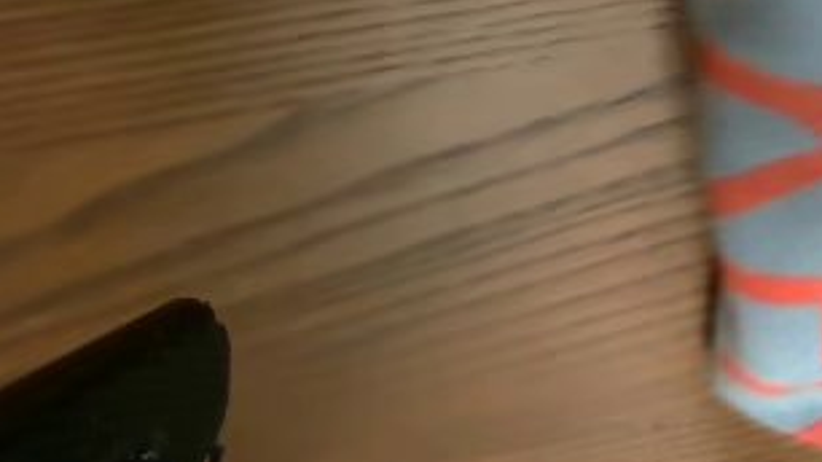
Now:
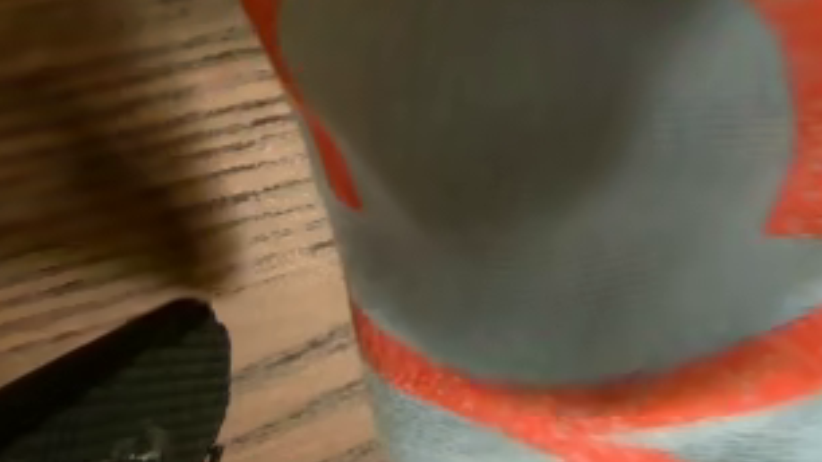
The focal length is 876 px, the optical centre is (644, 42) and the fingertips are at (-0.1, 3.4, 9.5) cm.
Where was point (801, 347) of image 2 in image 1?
out of view
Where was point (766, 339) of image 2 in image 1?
out of view
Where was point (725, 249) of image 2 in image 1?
out of view
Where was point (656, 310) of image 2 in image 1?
out of view
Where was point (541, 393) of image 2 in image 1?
[819, 94]
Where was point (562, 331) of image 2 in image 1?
out of view
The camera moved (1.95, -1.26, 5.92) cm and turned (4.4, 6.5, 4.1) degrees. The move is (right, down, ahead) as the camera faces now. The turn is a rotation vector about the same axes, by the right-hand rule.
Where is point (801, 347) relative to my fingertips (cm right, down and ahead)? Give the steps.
In image 1: out of view, so can't triangulate
Estimated depth ≈ 8.2 cm
Right of the camera = (x - centre x) * depth / focal length = (801 - 644) * 8.2 / 876 = 1.5 cm
Down from the camera = (y - centre y) * depth / focal length = (347 - 42) * 8.2 / 876 = 2.9 cm
From the fingertips = (right, down, depth) - fingertips = (1.5, 2.9, 8.2) - (-0.1, 3.4, 9.5) = (1.6, -0.5, -1.3) cm
Would the fingertips close on that exact spot? maybe
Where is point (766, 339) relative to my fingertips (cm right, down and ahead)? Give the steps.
In image 1: out of view, so can't triangulate
Estimated depth ≈ 8.0 cm
Right of the camera = (x - centre x) * depth / focal length = (766 - 644) * 8.0 / 876 = 1.1 cm
Down from the camera = (y - centre y) * depth / focal length = (339 - 42) * 8.0 / 876 = 2.7 cm
From the fingertips = (right, down, depth) - fingertips = (1.1, 2.7, 8.0) - (-0.1, 3.4, 9.5) = (1.2, -0.7, -1.5) cm
Would the fingertips close on that exact spot? maybe
